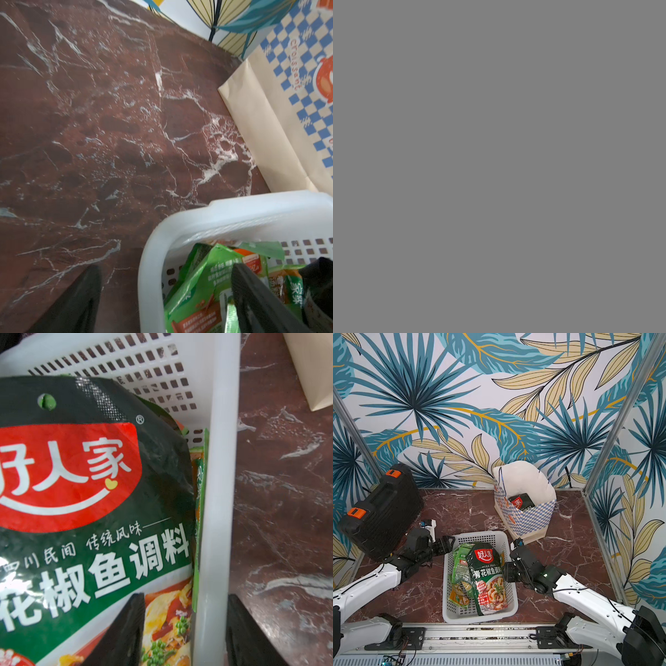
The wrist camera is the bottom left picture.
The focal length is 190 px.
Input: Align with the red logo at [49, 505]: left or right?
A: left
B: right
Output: A
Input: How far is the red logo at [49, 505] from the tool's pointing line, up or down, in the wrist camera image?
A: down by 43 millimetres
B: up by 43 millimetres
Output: B
